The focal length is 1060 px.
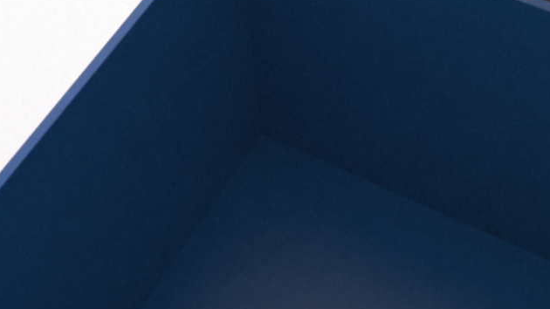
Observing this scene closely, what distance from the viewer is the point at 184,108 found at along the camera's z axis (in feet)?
1.523

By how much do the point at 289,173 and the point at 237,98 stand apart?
5.8cm

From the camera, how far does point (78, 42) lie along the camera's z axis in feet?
2.009

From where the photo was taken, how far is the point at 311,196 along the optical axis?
0.542 metres

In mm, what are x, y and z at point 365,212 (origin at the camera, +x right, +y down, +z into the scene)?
(46, 29, 535)

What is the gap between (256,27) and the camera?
0.490 metres

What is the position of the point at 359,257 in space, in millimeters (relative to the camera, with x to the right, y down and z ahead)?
(41, 51, 521)

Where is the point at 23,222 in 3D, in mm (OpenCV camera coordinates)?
(-91, 24, 378)

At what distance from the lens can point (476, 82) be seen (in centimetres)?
43.9

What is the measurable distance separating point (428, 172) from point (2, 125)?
0.237 m

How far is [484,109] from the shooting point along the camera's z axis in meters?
0.450

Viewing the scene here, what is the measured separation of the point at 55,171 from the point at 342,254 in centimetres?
18.4

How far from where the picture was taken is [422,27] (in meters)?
0.429

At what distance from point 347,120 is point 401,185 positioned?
1.88 inches

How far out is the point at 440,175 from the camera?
0.506 m

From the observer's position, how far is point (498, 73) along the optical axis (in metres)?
0.427
